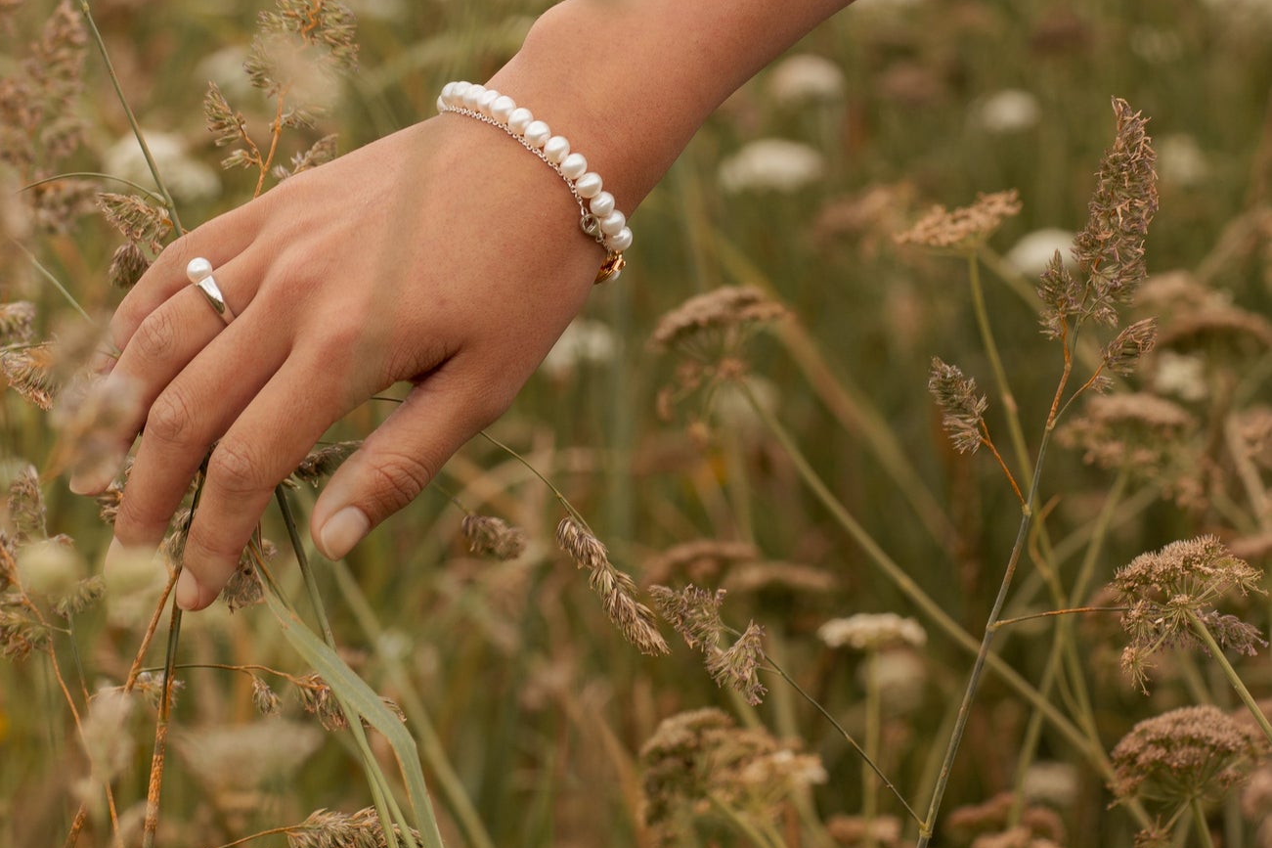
Question: distance from camera to the brown flower head seen at 1108,234? (in cm)
Answer: ~65.8 cm

Question: How long is it, the pearl bracelet? (in cm)
Answer: ~6.5 cm

Question: Estimate depth: the pearl bracelet. (in cm)
Answer: ~68.9 cm

